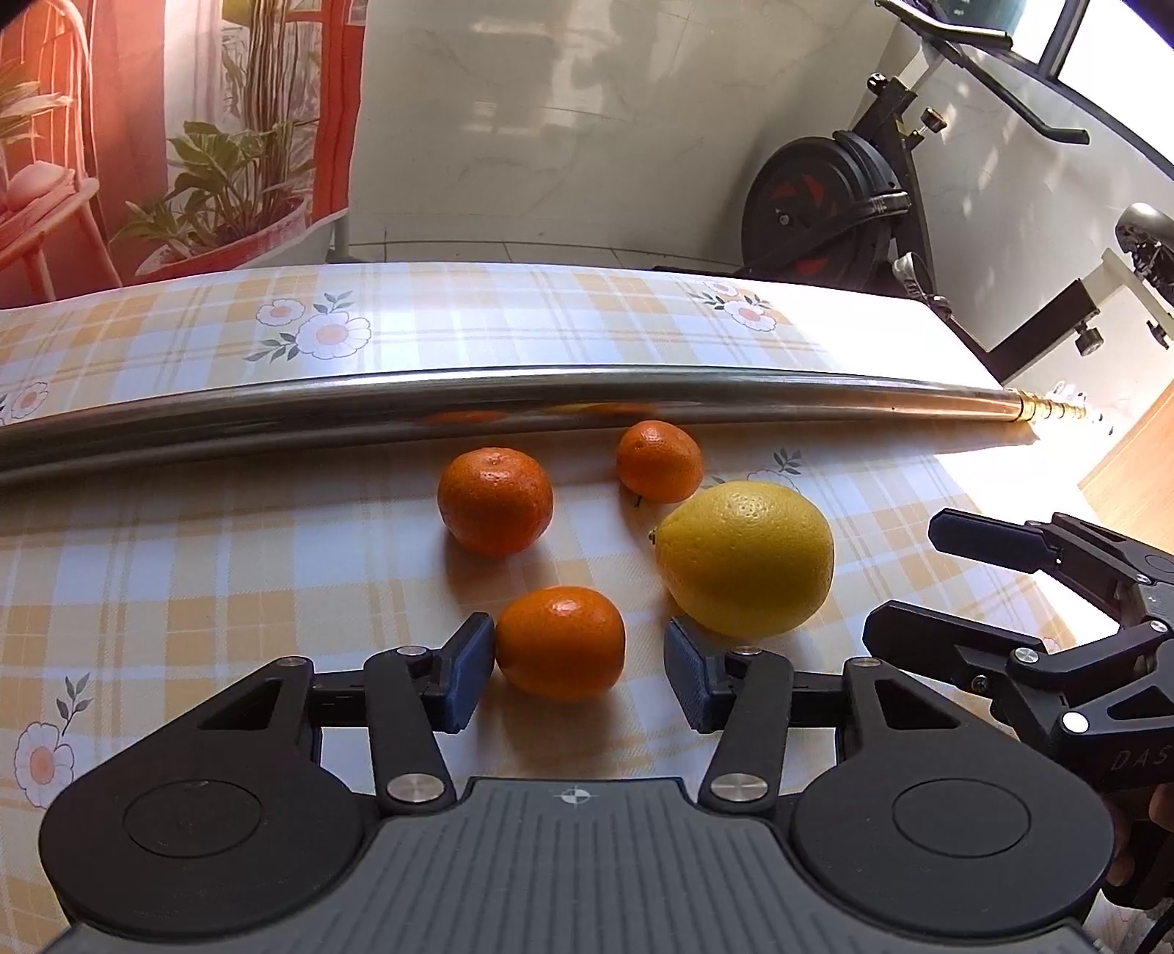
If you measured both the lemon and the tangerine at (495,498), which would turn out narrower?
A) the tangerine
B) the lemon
A) the tangerine
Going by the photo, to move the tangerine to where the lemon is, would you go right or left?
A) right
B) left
A) right
